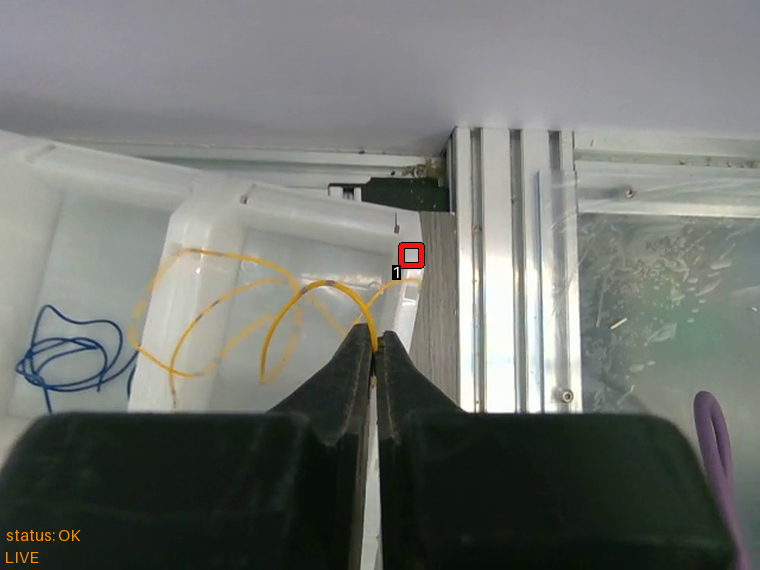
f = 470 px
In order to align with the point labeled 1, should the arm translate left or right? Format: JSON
{"value": "right"}

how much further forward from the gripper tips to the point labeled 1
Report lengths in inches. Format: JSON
{"value_in": 3.6}

